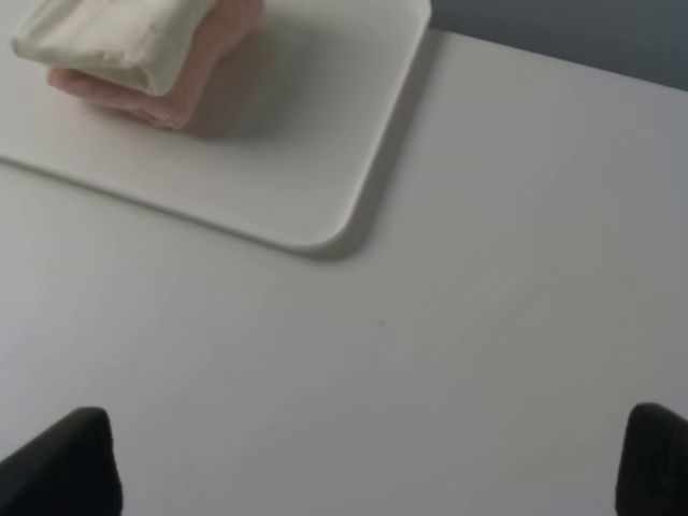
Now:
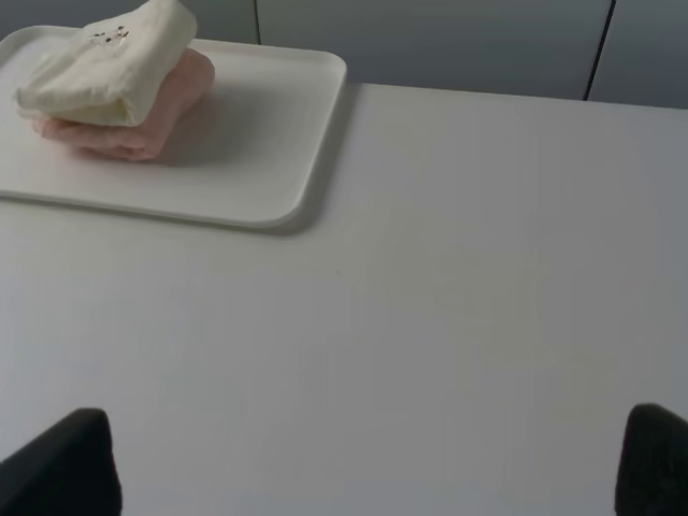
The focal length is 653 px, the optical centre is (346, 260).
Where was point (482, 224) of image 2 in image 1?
[563, 275]
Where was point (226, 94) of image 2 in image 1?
[274, 31]
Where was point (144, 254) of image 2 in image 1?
[161, 270]
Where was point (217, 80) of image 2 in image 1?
[267, 7]
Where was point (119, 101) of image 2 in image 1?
[139, 69]
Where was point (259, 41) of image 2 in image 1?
out of view
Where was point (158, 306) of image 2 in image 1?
[172, 348]
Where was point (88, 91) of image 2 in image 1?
[100, 55]
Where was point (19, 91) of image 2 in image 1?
[16, 42]
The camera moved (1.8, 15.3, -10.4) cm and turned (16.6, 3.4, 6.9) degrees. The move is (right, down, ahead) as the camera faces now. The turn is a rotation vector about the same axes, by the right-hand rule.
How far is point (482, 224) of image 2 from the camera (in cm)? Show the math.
Match in image 1: (563, 275)
Lens distortion: small
With the camera's turn undone = (563, 275) rotated by (-16.6, -3.4, -6.9) degrees = (541, 443)
Parallax in y = 443 − 224 = 219 px
Pixels from centre = 443 − 260 = 183 px
Depth = (focal length × move down − pixels from centre × move ahead) ÷ parallax = (653 × 15.3 − 183 × (-10.4)) ÷ 219 = (9990.9 − (-1903.2)) ÷ 219 = 11894.1 ÷ 219 = 54.3 cm
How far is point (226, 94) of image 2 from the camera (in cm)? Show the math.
Match in image 1: (274, 31)
Lens distortion: small
With the camera's turn undone = (274, 31) rotated by (-16.6, -3.4, -6.9) degrees = (224, 239)
Parallax in y = 239 − 94 = 145 px
Pixels from centre = 239 − 260 = -21 px
Depth = (focal length × move down − pixels from centre × move ahead) ÷ parallax = (653 × 15.3 − (-21) × (-10.4)) ÷ 145 = (9990.9 − 218.4) ÷ 145 = 9772.5 ÷ 145 = 67.4 cm
